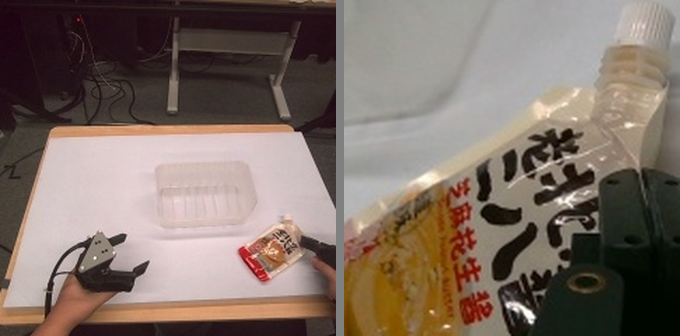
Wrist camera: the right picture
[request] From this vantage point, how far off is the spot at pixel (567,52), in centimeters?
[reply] ~19.0 centimetres
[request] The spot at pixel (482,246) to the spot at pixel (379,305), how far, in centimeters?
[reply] ~4.7 centimetres
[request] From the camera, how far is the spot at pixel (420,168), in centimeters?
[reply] ~20.5 centimetres
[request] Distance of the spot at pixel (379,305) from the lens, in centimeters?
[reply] ~14.0 centimetres
